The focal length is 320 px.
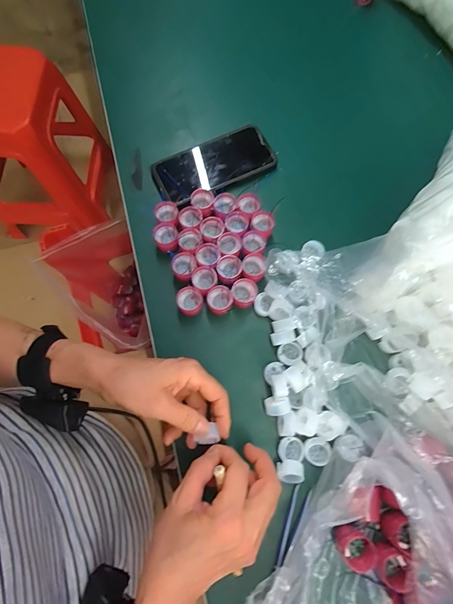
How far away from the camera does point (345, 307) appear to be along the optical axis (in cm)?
36.1

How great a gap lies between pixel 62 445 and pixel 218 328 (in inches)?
8.66

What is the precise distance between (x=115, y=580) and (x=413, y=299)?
393 millimetres

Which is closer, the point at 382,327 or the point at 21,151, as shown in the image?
the point at 382,327

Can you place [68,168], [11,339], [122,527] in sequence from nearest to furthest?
[11,339], [122,527], [68,168]

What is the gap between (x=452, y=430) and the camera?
1.064 feet

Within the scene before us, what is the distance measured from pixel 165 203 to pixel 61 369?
22.8 cm

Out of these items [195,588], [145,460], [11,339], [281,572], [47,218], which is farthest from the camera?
[47,218]

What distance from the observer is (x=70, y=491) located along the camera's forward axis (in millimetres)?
326

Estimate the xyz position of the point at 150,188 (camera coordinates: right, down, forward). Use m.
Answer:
(-0.104, -0.158, 0.435)

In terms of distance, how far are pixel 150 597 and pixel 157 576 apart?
0.050 feet

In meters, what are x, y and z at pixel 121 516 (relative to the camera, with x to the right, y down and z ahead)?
(-0.122, 0.247, 0.369)

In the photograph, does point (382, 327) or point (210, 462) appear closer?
point (210, 462)

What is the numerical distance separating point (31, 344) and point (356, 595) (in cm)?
40.4

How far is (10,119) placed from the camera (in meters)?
0.915

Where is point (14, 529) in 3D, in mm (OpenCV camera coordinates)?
(-149, 159, 222)

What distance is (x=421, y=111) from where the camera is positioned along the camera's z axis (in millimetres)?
618

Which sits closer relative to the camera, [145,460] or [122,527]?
[122,527]

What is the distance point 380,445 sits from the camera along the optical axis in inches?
11.32

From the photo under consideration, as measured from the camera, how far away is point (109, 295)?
2.983 feet

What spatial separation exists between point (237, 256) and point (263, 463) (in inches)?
8.80

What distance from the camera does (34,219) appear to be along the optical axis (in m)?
1.093

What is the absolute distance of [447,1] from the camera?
48.2 cm
